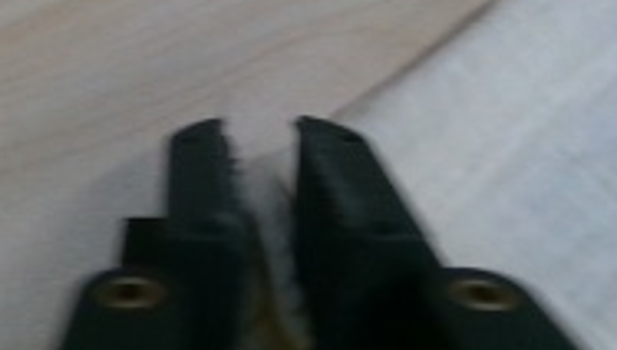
The distance from the camera to the point at (433, 37) is 14.1cm.
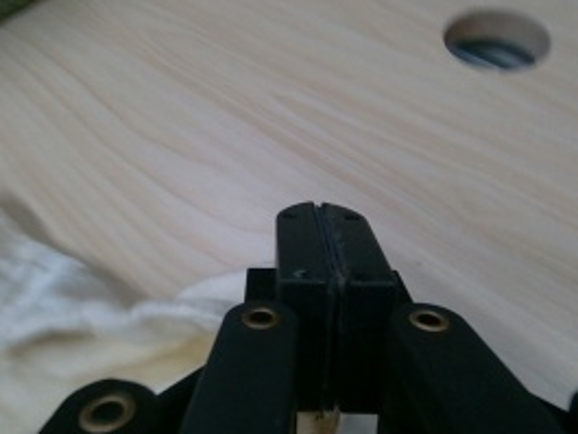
The distance from the camera to the point at (476, 221) is 18.1cm.
